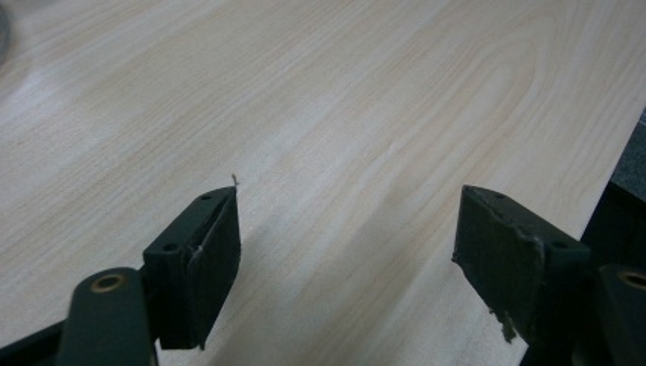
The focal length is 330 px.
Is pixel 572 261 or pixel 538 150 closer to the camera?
pixel 572 261

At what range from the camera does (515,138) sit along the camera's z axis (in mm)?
147

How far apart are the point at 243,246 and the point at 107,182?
0.183 feet

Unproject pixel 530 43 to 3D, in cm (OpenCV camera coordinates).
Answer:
(11.0, -7.4, 17.3)

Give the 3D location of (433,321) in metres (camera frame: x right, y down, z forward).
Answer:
(0.037, 0.047, 0.112)

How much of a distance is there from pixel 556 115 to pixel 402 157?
0.270 ft

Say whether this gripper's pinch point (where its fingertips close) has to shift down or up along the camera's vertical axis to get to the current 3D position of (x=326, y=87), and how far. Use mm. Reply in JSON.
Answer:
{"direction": "up", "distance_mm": 50}

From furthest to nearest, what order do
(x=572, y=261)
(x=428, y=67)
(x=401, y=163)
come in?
(x=428, y=67) > (x=401, y=163) > (x=572, y=261)

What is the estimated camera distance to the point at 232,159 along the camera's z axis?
0.424ft

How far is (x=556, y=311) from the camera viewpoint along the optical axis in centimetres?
6.4

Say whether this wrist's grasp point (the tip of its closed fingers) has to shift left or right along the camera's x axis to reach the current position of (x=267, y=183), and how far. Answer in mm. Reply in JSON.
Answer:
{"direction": "left", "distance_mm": 31}

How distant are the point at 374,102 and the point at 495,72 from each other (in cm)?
6.7

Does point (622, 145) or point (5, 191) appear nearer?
point (5, 191)

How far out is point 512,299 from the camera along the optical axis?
72 millimetres

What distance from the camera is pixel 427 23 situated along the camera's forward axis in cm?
17.1

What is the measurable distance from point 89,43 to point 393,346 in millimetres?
175

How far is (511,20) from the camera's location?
0.587ft

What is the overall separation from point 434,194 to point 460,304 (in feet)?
0.14

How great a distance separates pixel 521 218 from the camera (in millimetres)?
74

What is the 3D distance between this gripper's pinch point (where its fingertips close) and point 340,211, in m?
0.01

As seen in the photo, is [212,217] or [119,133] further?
[119,133]

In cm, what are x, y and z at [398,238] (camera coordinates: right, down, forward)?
(2.8, 2.1, 12.3)

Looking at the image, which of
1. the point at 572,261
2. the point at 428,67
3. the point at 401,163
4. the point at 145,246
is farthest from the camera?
the point at 428,67

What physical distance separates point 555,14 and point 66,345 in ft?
0.81

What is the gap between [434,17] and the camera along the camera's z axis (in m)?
0.17

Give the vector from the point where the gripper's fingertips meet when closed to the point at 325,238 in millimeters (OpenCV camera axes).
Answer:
(-9, 13, 7)

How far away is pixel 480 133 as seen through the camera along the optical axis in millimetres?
146
